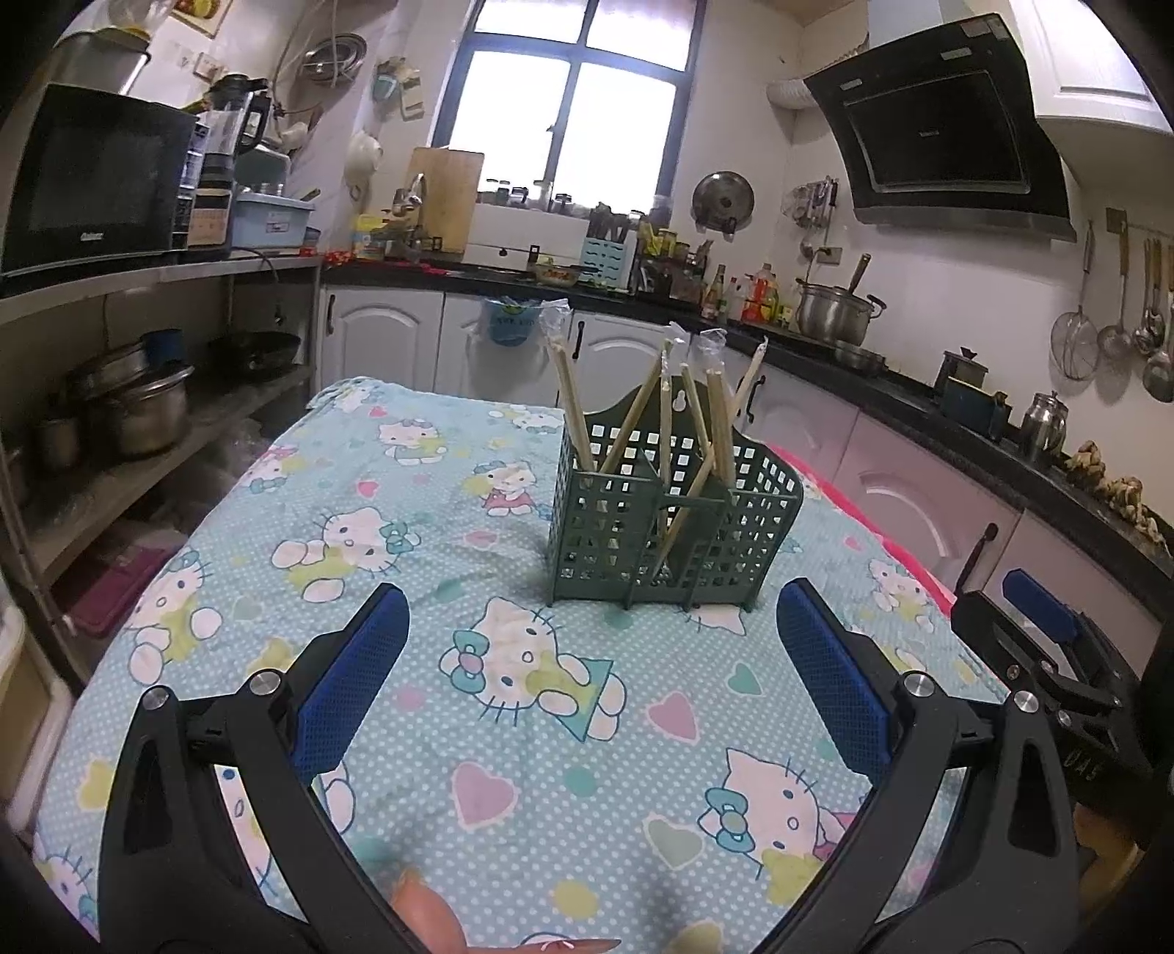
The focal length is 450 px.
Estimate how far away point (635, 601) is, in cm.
33.7
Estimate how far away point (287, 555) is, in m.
0.29
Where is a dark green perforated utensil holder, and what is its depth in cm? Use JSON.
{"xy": [609, 521], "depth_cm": 30.0}
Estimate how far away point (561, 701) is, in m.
0.24
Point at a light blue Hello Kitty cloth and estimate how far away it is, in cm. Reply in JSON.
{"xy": [642, 776], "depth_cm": 19.6}
